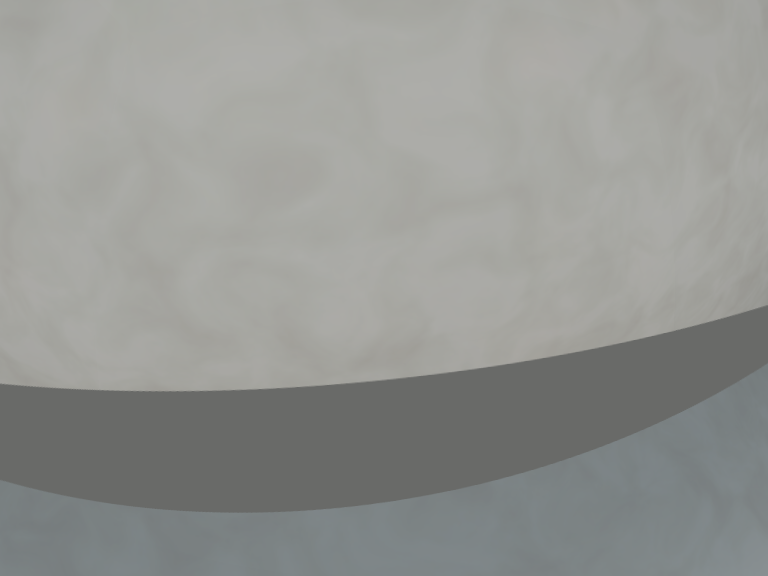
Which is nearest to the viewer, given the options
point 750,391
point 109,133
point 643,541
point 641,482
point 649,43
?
point 109,133

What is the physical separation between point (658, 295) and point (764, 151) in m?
1.183

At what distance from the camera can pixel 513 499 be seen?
1265mm

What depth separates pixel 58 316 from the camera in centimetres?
114.5

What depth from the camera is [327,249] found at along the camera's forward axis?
1.222 meters

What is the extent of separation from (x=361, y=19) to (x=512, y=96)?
1.661 feet

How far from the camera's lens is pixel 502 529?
1.164 meters

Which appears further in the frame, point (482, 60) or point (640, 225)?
point (640, 225)

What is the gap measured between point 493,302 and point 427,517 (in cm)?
91.9

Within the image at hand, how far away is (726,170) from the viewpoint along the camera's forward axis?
1290 millimetres

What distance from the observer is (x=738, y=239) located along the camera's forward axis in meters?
1.666

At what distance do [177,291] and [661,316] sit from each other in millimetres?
2683

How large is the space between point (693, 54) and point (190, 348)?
242.0 cm

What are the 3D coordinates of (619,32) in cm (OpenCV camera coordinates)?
(79.2, -86.0, 85.7)

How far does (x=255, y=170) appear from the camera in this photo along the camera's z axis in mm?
1003

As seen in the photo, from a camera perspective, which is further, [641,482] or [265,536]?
[641,482]

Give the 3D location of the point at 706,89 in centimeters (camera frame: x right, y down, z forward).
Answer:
(139.4, -85.8, 100.0)

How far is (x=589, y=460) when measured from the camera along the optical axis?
4.567ft

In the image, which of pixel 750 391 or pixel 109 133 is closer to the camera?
pixel 109 133

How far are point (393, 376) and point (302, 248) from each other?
82.2 cm

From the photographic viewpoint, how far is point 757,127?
1.136 metres

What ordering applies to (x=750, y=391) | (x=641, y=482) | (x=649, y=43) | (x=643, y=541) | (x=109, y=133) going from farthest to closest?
(x=750, y=391) > (x=641, y=482) > (x=643, y=541) > (x=649, y=43) > (x=109, y=133)

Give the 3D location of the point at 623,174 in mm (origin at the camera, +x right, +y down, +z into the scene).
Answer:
(963, -456, 1226)
